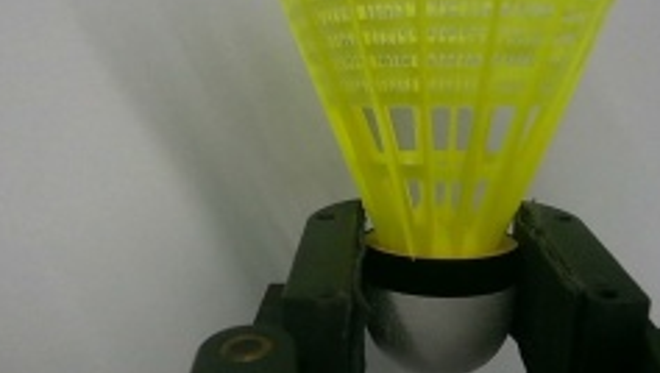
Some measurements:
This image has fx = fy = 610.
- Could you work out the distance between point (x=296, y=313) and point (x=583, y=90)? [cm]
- 11.5 centimetres
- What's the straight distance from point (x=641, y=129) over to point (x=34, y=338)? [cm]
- 15.0 centimetres
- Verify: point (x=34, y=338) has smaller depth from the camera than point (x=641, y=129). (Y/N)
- Y
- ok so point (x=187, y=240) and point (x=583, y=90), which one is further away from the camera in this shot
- point (x=583, y=90)
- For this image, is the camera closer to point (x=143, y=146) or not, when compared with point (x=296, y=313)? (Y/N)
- N
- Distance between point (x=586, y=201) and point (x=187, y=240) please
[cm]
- 9.6 centimetres
